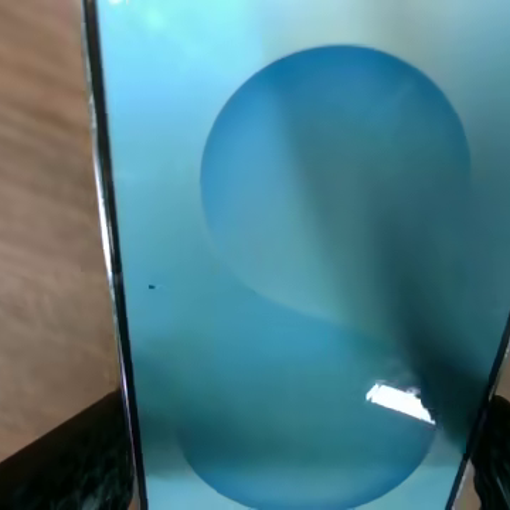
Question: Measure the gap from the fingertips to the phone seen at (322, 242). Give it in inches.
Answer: My estimate: 1.6 in.

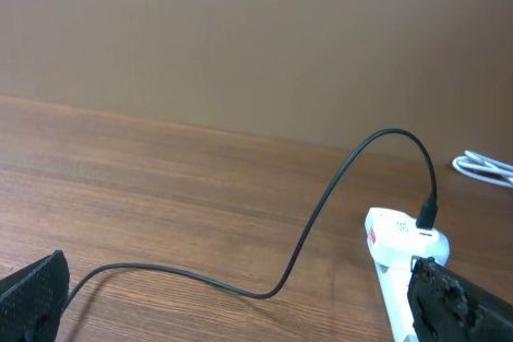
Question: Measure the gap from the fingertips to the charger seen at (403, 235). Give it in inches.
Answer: My estimate: 11.1 in.

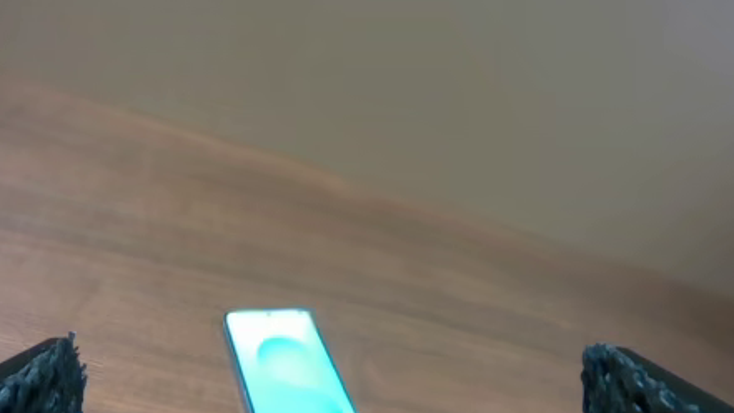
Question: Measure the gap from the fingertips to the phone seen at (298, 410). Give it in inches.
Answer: My estimate: 10.4 in.

